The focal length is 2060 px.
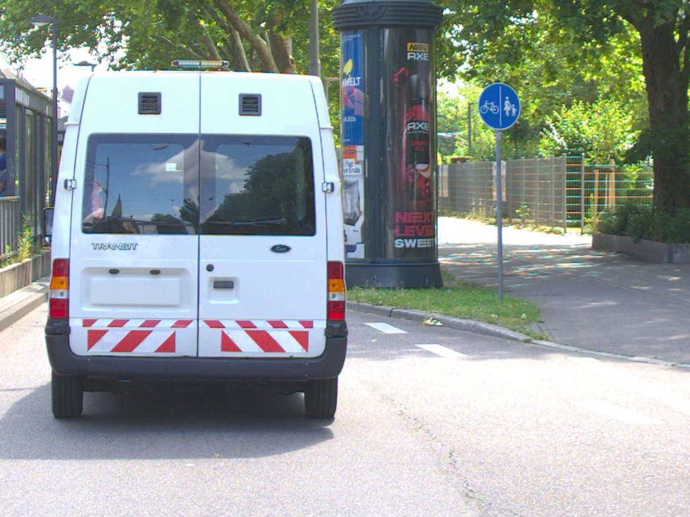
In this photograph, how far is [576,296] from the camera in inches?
1156

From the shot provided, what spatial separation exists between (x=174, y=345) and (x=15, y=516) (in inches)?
116

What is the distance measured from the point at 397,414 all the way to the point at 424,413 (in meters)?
0.26

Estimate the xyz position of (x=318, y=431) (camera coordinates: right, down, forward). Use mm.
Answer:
(-175, 1109, 13303)

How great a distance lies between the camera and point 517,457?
1238 centimetres

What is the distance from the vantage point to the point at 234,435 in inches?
523

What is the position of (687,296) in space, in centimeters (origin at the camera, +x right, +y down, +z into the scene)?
(466, 52, 2819)

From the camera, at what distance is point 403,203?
3109 cm

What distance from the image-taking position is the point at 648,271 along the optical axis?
35.0 meters

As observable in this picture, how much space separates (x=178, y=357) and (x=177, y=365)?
0.16 feet

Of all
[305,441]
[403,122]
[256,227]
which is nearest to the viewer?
[305,441]

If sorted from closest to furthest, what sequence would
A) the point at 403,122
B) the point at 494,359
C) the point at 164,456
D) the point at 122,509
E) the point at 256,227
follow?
1. the point at 122,509
2. the point at 164,456
3. the point at 256,227
4. the point at 494,359
5. the point at 403,122

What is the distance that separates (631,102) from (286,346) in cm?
4304

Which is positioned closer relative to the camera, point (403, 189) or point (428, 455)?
point (428, 455)

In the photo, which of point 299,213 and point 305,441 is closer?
point 305,441

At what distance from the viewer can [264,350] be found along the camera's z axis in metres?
12.6

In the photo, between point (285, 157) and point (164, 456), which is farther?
point (285, 157)

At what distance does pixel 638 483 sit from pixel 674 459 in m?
1.15

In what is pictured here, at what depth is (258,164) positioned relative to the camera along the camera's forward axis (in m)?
15.2

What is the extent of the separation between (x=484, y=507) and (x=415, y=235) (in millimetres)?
20753

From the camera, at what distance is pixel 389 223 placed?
102 ft

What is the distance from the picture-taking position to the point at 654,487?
1108cm

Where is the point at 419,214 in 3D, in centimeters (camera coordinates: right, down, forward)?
(112, -66, 3112)
